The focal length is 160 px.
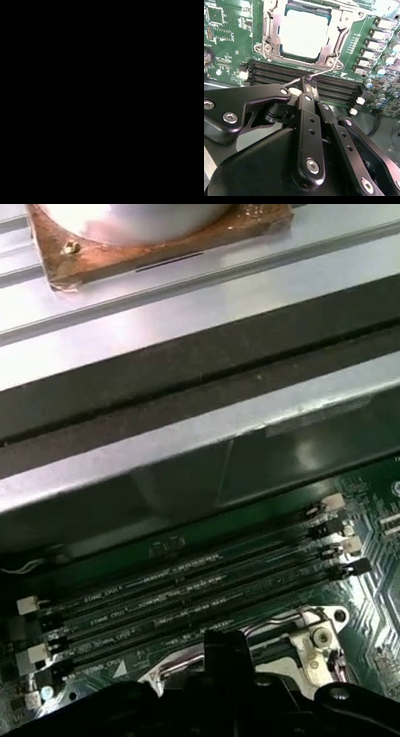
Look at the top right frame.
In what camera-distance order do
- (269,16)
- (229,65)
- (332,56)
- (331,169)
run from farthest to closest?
(229,65), (332,56), (269,16), (331,169)

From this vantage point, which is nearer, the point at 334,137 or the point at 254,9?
the point at 334,137

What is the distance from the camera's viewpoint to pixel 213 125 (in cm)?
6.4

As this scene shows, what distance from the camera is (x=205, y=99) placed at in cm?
7.3

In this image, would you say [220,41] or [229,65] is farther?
[229,65]

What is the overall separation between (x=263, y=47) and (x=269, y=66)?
2.5 cm

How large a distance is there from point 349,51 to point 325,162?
13.1 centimetres

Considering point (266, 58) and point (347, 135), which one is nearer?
point (347, 135)

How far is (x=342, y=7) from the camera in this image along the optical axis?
143 millimetres

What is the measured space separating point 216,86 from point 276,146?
18.0cm

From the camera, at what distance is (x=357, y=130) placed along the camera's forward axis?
11.5 cm

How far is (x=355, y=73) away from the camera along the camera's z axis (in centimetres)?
19.2

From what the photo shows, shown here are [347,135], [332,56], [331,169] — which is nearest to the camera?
[331,169]

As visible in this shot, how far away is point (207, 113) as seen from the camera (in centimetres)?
6.6

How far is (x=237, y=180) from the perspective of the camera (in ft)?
0.171

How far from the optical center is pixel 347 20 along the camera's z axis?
14.9 centimetres

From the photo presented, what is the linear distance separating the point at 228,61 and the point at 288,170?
17.2 cm

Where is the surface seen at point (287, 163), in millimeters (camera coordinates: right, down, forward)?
(-6, 28, 68)

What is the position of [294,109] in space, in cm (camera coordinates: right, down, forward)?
(-0.5, 0.8, 11.3)

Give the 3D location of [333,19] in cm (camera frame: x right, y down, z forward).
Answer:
(2.9, -7.1, 14.7)

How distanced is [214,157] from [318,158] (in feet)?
0.137

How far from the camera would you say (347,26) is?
15.2 centimetres

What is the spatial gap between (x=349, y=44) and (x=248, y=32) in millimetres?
107
